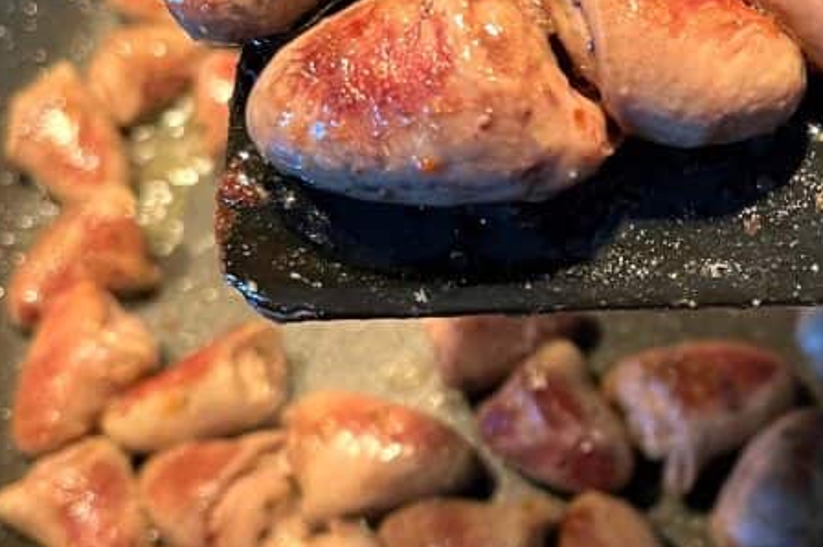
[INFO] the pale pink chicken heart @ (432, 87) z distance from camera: 222 millimeters
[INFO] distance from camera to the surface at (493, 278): 235 millimeters
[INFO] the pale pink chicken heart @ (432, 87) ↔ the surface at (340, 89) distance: 11 millimeters
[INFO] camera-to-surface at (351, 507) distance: 306 millimeters
